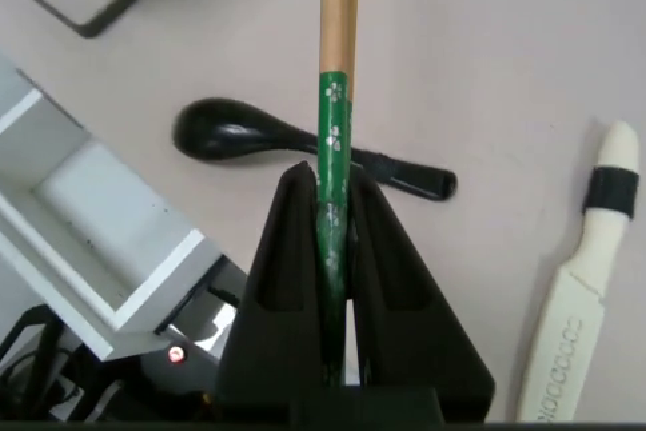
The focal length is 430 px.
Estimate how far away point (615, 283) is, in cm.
22.8
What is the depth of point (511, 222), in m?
0.239
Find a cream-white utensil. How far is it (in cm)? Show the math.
Location: (577, 299)
Edges: (558, 268), (608, 283)
Apparent size = sqrt((608 - 558)^2 + (283 - 268)^2) = 52 px
Physical size: about 2.6 cm
Distance = focal length * physical size / apparent size = 430 * 2.6 / 52 = 21.5 cm
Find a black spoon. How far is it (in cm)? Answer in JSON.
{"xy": [259, 138], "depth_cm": 23.0}
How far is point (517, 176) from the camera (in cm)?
24.7
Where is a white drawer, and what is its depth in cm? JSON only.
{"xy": [72, 218], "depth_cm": 66.9}
